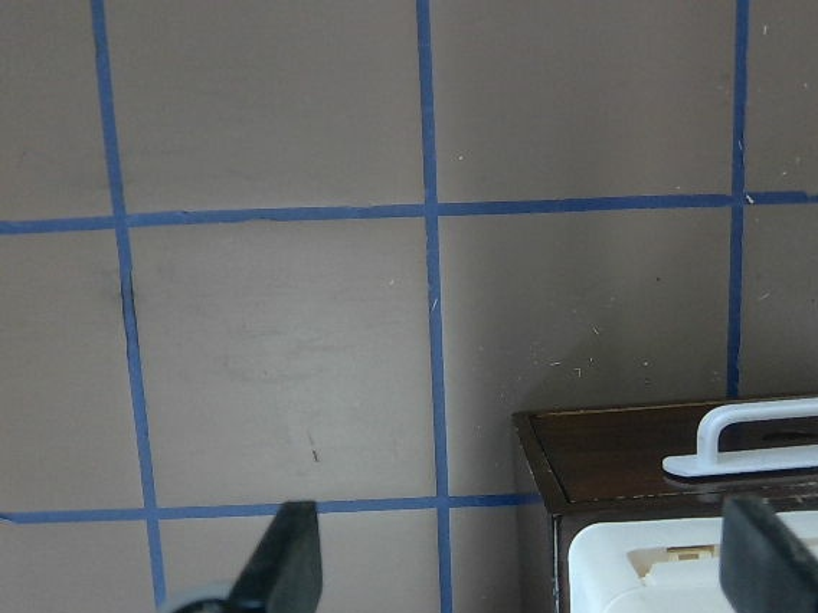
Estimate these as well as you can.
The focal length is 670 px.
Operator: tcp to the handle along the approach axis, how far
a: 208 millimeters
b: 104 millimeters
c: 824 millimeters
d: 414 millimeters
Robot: a
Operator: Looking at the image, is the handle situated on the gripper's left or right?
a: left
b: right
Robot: b
